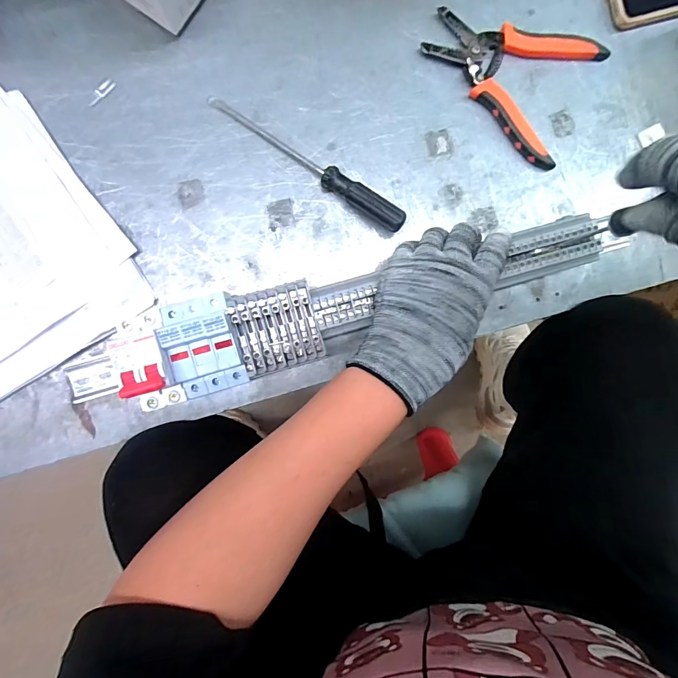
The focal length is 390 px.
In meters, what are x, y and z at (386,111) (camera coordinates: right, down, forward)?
(0.043, -0.209, 0.359)

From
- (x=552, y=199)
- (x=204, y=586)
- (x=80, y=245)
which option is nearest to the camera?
(x=204, y=586)

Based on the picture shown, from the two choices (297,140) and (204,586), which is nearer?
(204,586)

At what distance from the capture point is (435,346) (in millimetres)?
272

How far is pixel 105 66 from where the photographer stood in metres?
0.342

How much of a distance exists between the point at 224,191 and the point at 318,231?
0.091 m

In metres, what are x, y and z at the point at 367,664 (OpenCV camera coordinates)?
(0.016, 0.175, 0.210)

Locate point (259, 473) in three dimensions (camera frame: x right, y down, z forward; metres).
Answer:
(-0.052, 0.088, 0.256)

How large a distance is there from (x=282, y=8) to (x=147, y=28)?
0.118 metres

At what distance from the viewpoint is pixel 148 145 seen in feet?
1.137

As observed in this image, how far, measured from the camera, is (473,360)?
800 mm

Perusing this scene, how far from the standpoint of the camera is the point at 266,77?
34.9 centimetres

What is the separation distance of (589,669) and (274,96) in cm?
45.1

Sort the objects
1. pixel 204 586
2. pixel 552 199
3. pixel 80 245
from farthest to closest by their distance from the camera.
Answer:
1. pixel 552 199
2. pixel 80 245
3. pixel 204 586

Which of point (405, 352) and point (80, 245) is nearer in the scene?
point (405, 352)

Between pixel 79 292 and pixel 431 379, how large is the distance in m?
0.308

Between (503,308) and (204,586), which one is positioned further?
(503,308)

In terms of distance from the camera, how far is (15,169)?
33.0cm

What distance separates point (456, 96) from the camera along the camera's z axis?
1.185 ft

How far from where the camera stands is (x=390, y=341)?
0.279 m

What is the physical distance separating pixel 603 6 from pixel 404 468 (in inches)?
29.96

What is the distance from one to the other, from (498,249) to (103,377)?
35.3cm

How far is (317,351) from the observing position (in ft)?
1.052
